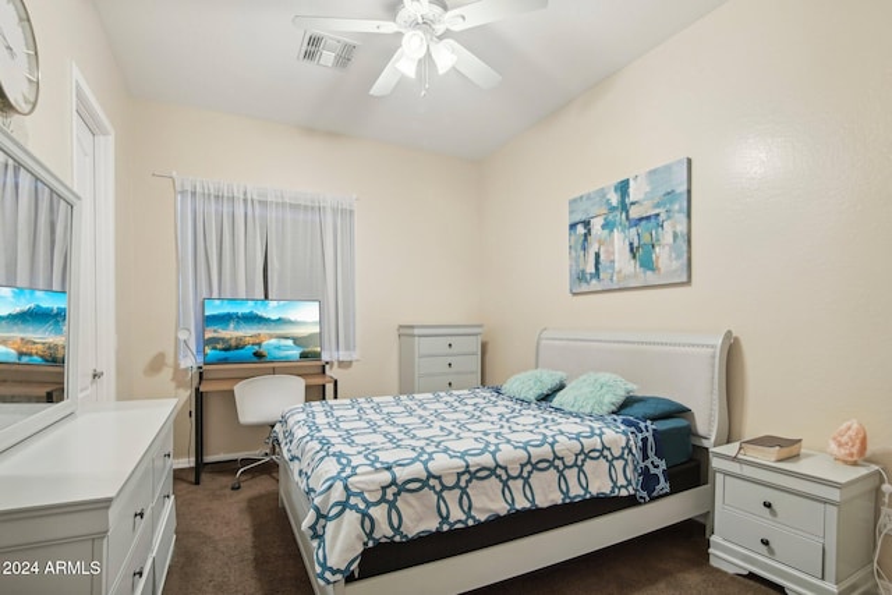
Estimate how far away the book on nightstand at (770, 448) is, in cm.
198.7
